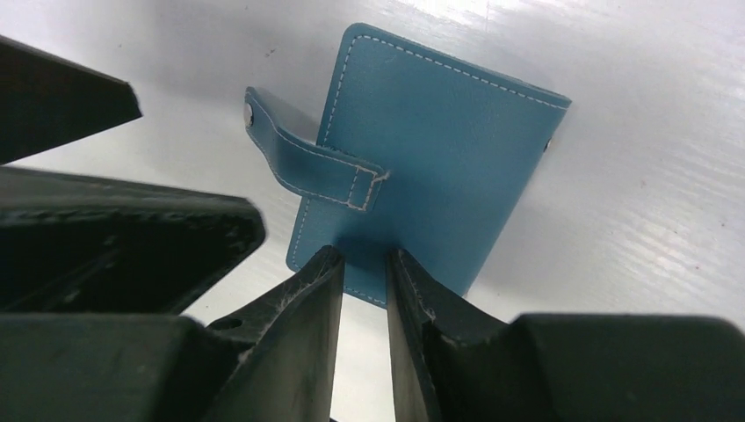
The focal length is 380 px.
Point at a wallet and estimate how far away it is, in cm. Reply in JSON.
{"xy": [412, 171], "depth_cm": 13.5}
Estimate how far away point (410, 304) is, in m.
0.089
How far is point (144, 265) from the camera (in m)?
0.075
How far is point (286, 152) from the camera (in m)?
0.136
